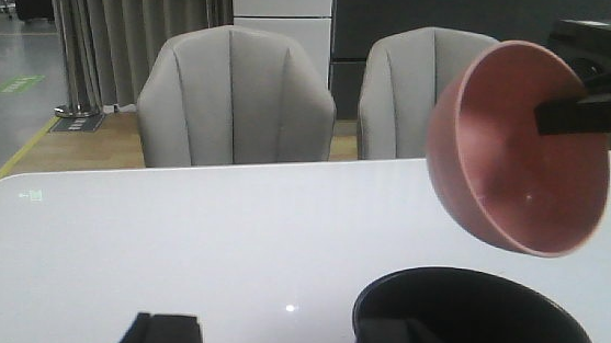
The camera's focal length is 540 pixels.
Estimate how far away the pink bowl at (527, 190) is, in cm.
33.8
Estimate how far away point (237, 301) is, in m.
0.582
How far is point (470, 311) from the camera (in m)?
0.467
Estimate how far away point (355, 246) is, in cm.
69.6
